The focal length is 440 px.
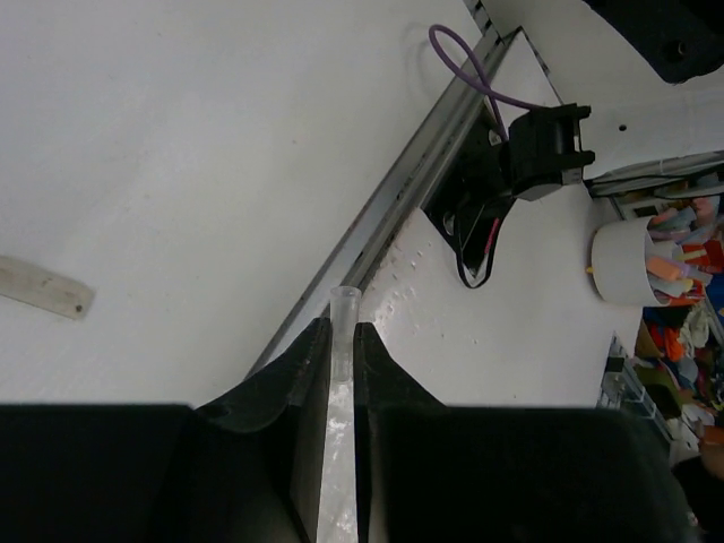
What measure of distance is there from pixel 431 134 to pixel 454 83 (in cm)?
9.3

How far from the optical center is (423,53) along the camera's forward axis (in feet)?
1.733

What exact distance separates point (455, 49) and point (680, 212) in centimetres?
46.7

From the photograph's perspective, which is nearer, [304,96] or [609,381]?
[304,96]

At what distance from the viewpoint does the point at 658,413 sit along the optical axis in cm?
85.9

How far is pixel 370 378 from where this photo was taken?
0.093 metres

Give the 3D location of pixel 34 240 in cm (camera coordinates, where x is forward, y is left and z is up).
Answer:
(26.9, 19.9, 2.3)

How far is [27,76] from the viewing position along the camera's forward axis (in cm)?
27.4

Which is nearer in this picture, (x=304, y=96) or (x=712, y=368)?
(x=304, y=96)

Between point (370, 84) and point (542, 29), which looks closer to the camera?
point (370, 84)

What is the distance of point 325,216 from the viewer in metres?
0.413

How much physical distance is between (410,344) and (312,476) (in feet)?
1.204

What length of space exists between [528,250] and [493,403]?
0.748 ft

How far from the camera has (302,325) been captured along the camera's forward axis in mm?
390

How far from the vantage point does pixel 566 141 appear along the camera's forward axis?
0.430m

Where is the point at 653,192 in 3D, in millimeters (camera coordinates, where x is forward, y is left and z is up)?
(767, -519, 150)

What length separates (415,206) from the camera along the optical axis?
49.4 centimetres
